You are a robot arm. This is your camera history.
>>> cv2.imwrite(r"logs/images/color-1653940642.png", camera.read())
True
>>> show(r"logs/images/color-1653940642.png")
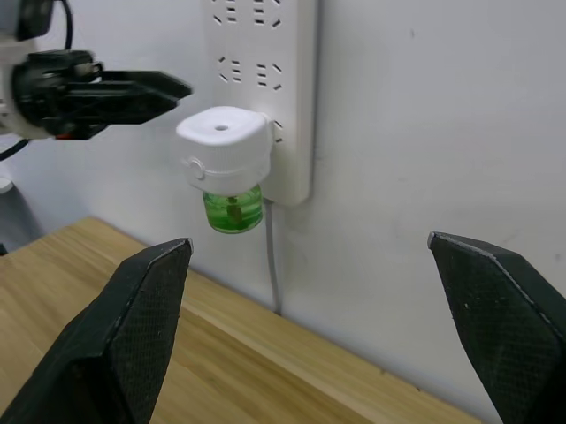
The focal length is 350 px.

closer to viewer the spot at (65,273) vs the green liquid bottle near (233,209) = green liquid bottle near (233,209)
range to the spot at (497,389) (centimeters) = 7
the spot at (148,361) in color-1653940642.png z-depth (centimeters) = 7
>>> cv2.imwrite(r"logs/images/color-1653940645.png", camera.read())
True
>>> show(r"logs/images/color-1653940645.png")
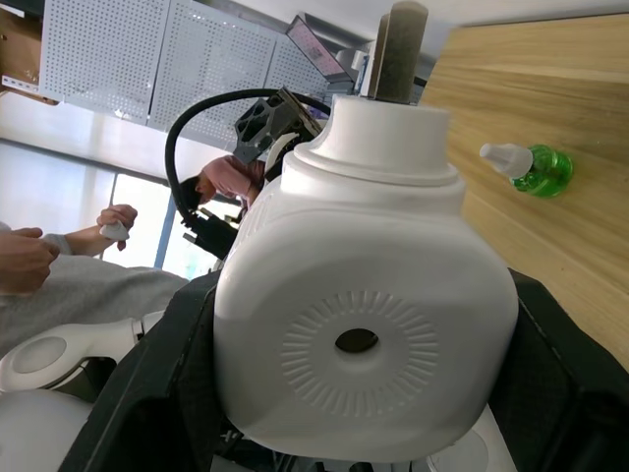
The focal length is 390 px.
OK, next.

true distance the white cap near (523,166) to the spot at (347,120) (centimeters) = 30
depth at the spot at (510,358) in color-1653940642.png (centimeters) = 7
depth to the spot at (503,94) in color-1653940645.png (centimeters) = 43
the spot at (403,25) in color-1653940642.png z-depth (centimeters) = 22
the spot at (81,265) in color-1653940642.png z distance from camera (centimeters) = 50
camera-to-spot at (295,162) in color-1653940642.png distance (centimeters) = 28
